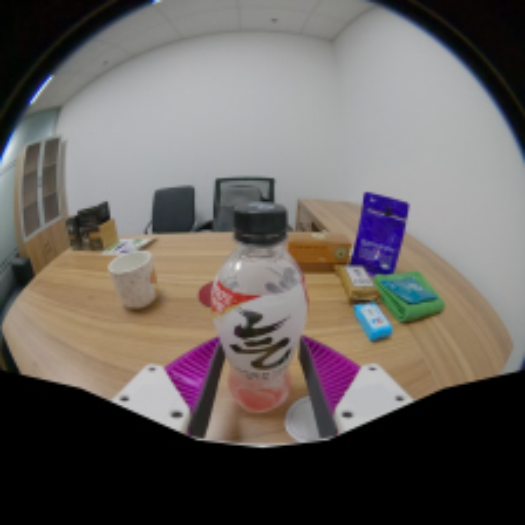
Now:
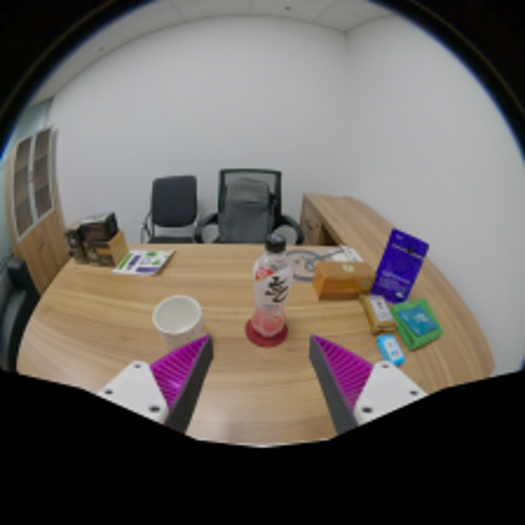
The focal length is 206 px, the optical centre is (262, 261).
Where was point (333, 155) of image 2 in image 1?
[328, 163]
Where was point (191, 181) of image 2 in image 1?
[189, 191]
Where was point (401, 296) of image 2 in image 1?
[388, 268]
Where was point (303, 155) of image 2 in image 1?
[298, 164]
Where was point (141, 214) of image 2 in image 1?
[142, 224]
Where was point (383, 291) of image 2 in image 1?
[364, 263]
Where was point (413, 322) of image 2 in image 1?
[403, 291]
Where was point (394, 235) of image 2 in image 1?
[368, 199]
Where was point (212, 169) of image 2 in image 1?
[209, 182]
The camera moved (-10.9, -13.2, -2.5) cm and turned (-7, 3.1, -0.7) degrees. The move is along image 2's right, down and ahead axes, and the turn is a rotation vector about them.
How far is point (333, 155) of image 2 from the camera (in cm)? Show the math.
Same point in image 1: (328, 163)
Lens distortion: too large to triangulate
Depth ≈ 149.8 cm
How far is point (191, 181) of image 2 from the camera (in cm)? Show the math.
Same point in image 1: (189, 191)
Lens distortion: too large to triangulate
Depth ≈ 135.8 cm
